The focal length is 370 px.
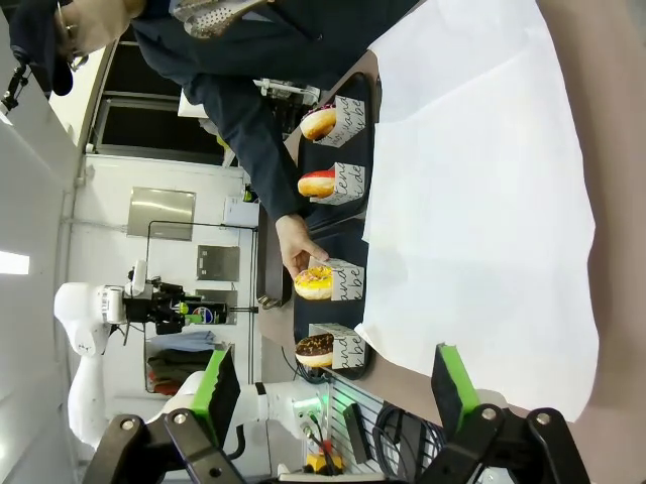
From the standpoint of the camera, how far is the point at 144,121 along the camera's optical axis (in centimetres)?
338.8

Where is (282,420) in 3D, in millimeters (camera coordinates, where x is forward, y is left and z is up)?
(1003, 124, -512)

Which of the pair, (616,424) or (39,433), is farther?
(39,433)

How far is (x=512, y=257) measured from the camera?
308 millimetres

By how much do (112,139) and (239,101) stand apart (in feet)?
11.19

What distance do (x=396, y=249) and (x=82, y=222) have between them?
3675 mm

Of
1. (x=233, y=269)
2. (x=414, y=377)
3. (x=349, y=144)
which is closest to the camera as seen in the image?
(x=414, y=377)

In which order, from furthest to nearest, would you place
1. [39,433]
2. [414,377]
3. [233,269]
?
[233,269] → [39,433] → [414,377]

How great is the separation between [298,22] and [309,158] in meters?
0.32

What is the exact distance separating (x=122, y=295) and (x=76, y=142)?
3.14 m

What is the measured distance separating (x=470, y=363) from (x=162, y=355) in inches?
133.03

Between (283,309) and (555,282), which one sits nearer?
(555,282)

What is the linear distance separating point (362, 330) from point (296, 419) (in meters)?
0.68

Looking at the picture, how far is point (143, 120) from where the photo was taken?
3.38 m

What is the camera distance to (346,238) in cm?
63.3

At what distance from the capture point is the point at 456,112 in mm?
385

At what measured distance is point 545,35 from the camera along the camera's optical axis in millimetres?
256

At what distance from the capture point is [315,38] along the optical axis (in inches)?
24.25

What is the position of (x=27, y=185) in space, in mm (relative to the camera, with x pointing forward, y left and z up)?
(2036, 2184, 475)

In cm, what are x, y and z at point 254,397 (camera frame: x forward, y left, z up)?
(98.9, 19.9, -43.1)

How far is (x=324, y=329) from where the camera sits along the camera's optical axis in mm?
593

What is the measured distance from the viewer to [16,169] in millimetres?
1848

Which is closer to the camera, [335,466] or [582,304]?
[582,304]
